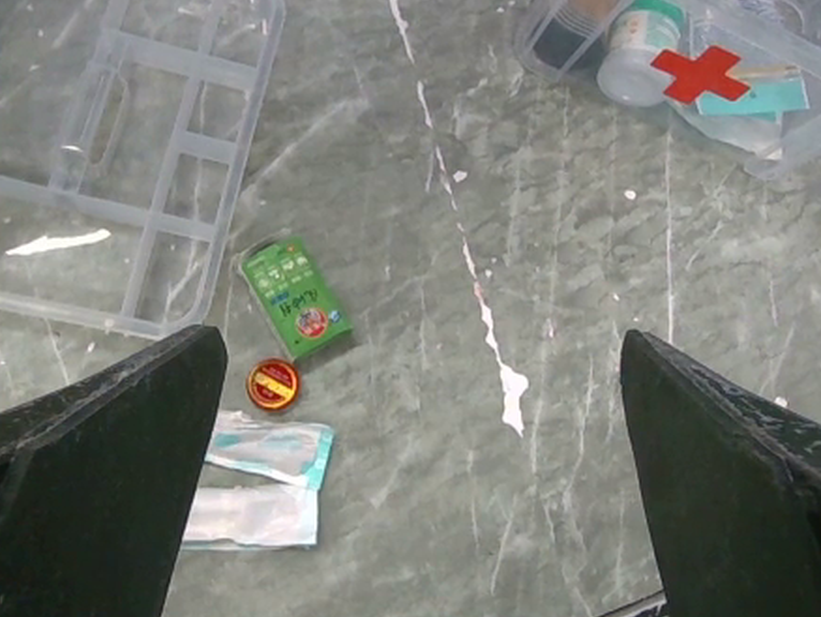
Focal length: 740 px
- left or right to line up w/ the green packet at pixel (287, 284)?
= left
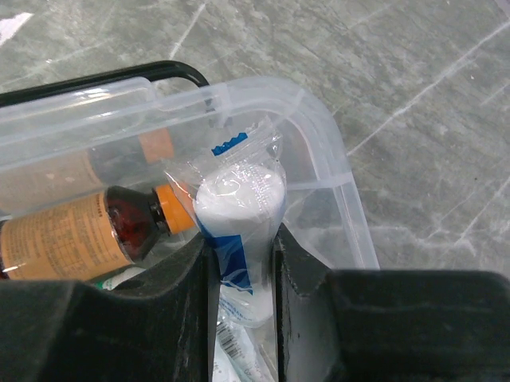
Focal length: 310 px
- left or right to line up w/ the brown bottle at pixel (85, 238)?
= left
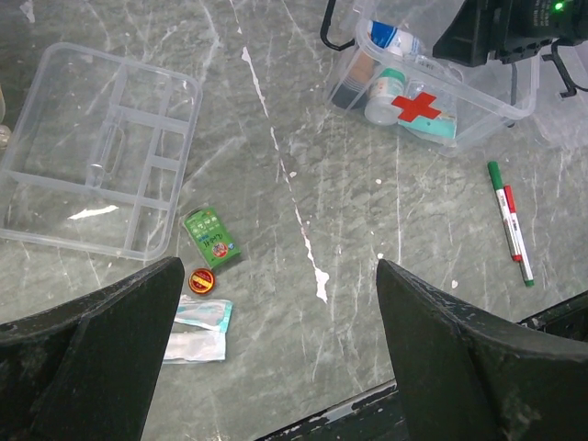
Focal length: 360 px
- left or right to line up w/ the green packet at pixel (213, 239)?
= left
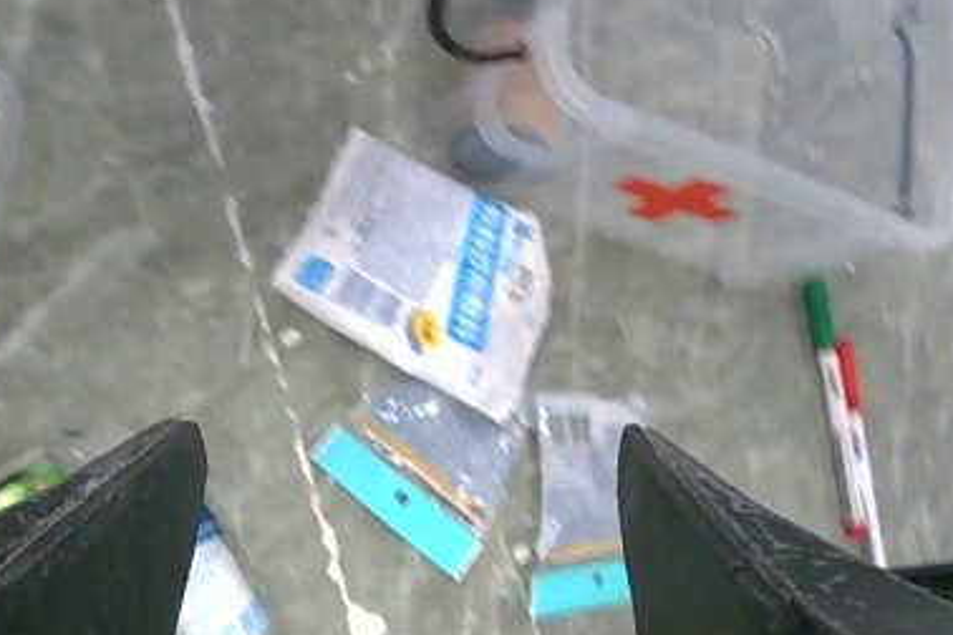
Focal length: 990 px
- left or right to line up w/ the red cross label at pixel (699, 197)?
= right
